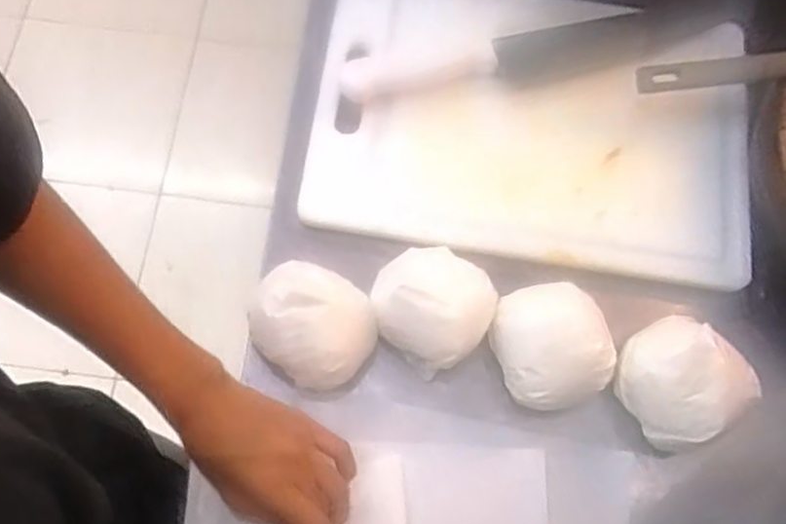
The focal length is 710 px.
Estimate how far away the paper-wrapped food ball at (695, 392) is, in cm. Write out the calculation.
Edge pixels: (645, 327), (719, 434)
Physical span ≈ 9.0 cm
Span in the image = √((719 - 645)² + (434 - 327)²) = 130 px
Distance from the camera = focal length · physical span / span in the image = 710 · 9.0 / 130 = 49.2 cm
